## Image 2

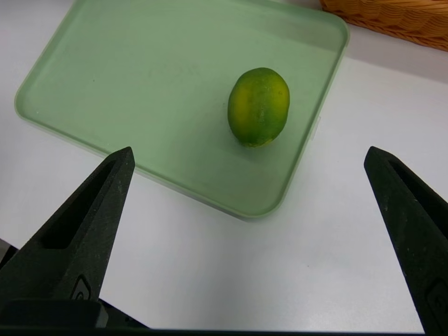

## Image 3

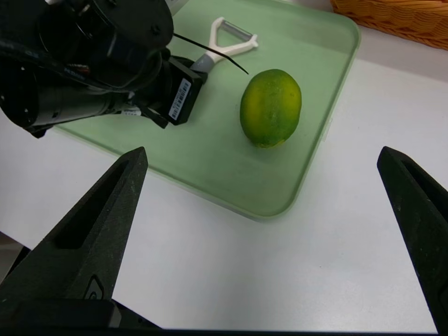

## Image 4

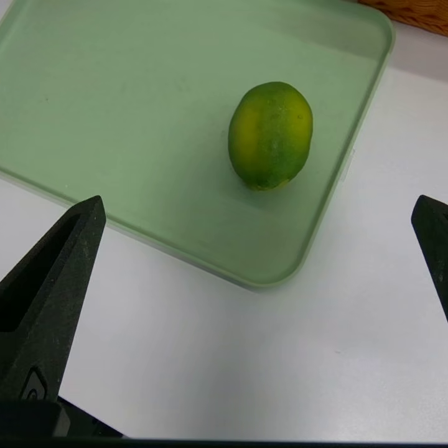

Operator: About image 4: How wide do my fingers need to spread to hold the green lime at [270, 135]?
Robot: 0.06 m wide.
